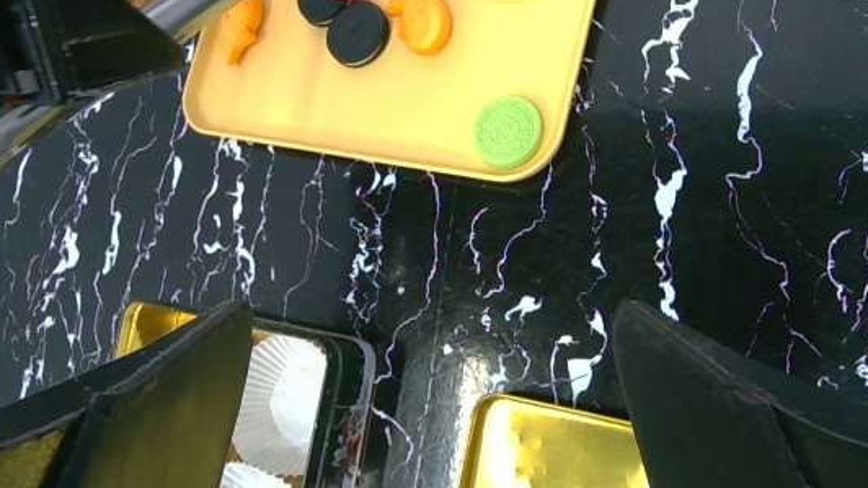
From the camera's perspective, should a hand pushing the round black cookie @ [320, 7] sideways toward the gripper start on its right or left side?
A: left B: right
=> A
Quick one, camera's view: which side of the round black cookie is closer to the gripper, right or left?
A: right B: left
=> A
